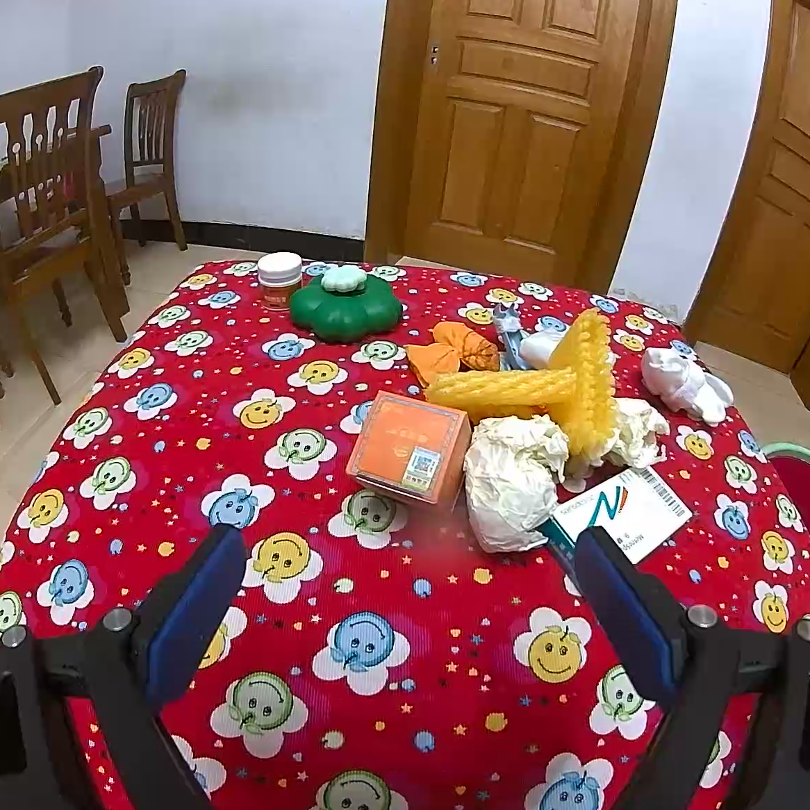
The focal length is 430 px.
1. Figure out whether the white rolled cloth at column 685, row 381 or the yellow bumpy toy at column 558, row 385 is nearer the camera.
The yellow bumpy toy
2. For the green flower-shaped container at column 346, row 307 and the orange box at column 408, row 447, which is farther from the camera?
The green flower-shaped container
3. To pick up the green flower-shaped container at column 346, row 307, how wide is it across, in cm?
8.9 cm
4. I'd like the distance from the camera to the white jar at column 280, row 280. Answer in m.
0.347 m
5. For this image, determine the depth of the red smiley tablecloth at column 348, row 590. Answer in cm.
18.5 cm
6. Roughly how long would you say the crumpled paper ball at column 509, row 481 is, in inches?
2.6 in
